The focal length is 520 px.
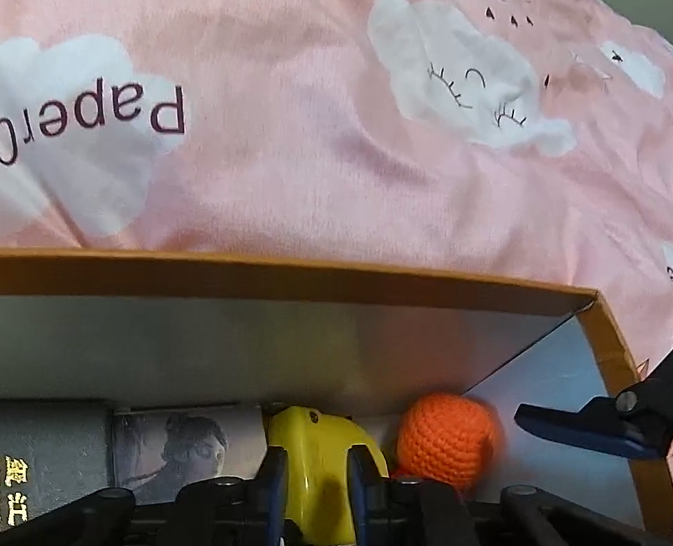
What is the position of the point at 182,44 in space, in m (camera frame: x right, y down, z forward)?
(-0.070, -0.109, 0.218)

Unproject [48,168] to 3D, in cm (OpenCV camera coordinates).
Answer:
(-13.1, -5.2, 20.7)

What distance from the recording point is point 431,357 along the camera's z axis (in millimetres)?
181

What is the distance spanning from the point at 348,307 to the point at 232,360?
0.132 ft

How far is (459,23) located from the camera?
1.306ft

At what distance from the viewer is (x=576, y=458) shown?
0.550 ft

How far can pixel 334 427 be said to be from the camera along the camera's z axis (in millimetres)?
184

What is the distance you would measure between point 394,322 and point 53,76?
7.22 inches

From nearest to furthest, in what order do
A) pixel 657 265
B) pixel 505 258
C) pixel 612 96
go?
pixel 505 258, pixel 657 265, pixel 612 96

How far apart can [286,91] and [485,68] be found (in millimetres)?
250

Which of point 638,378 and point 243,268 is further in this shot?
point 638,378

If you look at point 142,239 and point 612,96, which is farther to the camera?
point 612,96

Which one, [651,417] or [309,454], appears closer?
[651,417]

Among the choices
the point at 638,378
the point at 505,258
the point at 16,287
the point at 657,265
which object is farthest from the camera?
the point at 657,265

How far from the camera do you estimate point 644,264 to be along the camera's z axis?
1.031 feet

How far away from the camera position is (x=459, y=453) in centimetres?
19.2

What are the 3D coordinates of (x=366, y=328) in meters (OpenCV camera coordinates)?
(0.009, 0.016, 0.150)

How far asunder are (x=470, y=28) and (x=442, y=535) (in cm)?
42.7

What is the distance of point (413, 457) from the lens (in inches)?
7.68

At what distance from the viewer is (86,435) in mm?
149

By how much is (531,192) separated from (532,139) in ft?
0.377

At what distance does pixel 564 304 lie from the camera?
0.543ft

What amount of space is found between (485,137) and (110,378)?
0.325 metres
